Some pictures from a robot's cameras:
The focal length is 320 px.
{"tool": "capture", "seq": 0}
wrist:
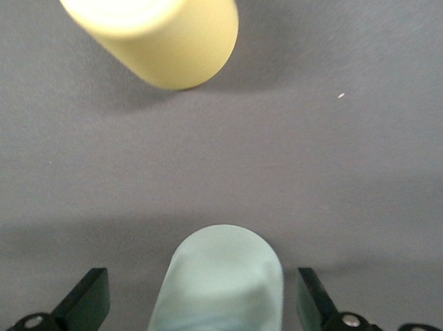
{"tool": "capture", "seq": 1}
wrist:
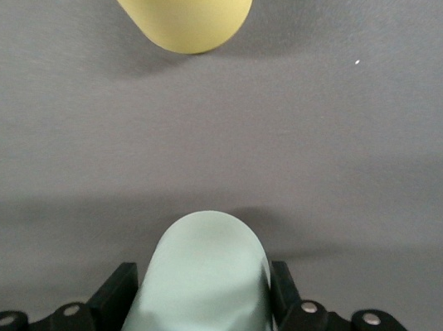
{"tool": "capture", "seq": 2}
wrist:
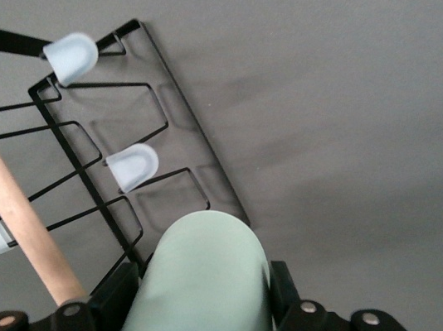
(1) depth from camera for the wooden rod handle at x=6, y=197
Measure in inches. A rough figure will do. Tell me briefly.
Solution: Depth: 6 inches.
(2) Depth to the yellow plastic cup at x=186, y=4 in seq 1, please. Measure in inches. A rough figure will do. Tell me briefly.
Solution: Its depth is about 5 inches.
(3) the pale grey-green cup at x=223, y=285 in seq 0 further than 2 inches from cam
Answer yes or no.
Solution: Yes
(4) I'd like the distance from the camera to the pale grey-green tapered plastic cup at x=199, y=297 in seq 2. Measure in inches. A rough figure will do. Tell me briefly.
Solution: 5 inches.
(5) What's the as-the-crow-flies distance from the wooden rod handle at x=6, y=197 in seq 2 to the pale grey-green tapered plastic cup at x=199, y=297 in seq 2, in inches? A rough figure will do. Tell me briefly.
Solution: Estimated: 4 inches.
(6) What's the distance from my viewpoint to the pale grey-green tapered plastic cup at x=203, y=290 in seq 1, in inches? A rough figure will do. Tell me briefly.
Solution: It's roughly 5 inches from the lens.
